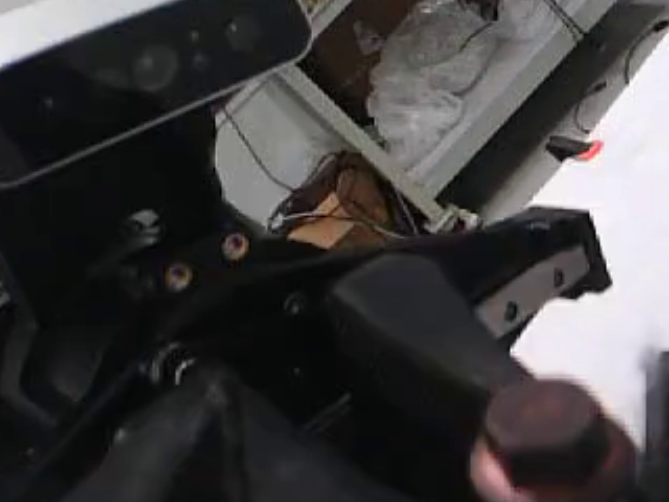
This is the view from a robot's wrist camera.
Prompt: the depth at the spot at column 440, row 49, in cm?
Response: Close to 257.3 cm.

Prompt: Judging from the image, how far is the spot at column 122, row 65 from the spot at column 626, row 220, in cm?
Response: Just about 49.2 cm.

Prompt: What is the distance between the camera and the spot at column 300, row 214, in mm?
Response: Maybe 2479 mm.

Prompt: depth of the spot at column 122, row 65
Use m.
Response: 0.188 m or so.

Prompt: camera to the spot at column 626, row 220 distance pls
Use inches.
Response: That's 24.7 in.

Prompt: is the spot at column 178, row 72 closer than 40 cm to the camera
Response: Yep.

